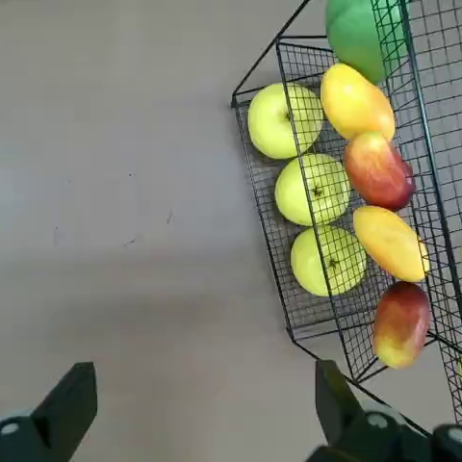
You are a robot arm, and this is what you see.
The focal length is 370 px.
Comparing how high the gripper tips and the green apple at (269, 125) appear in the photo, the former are lower.
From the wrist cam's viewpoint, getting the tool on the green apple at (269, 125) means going up.
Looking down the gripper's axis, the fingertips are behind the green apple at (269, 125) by 39.9cm.
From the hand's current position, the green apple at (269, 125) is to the right.
